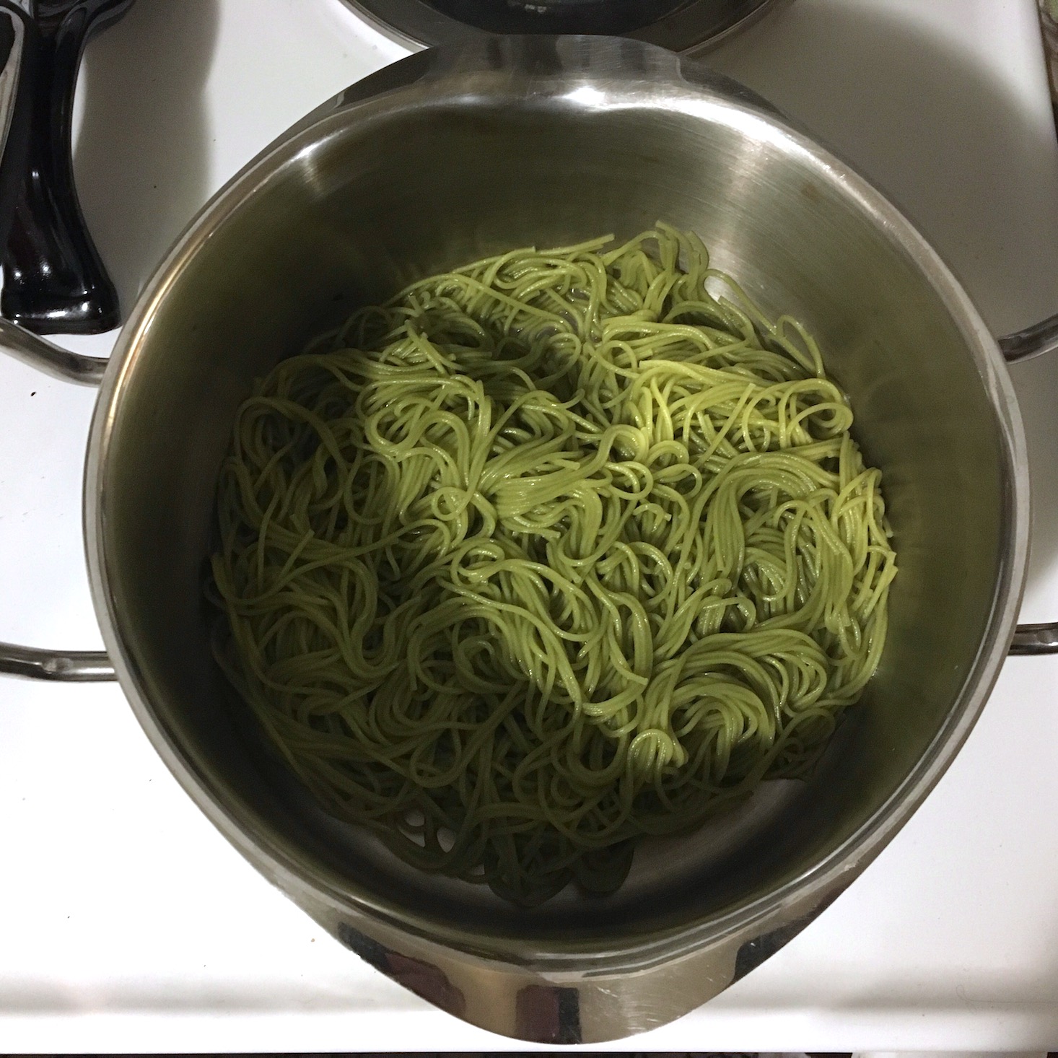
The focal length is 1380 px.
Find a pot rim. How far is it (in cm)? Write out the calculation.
Pixel: (667, 939)
Endpoints: (172, 247), (921, 792)
Apparent size = √((921 − 172)² + (792 − 247)²) = 926 px
True size ≈ 23.5 cm
Depth = focal length × true size ÷ apparent size = 1380 × 23.5 ÷ 926 = 35.0 cm
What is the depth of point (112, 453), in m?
0.356
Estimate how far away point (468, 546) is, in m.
0.432
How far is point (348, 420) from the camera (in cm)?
44.3
